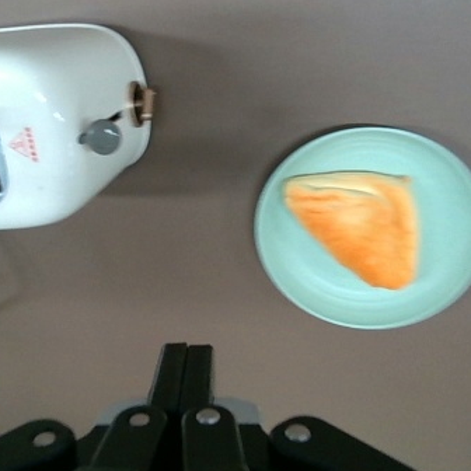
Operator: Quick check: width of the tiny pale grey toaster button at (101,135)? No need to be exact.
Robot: 2 centimeters
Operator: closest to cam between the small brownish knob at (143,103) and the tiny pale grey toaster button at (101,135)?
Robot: the tiny pale grey toaster button
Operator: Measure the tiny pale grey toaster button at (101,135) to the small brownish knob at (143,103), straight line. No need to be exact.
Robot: 11 centimeters
